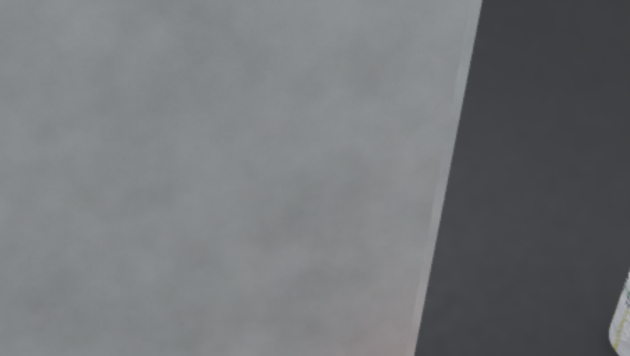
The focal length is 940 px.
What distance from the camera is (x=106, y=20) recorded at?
1.466 feet

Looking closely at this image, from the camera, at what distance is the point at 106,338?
555 millimetres

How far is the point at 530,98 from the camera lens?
3.993 feet

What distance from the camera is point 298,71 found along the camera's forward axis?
0.48 metres

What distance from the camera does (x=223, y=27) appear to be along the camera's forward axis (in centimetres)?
45.9
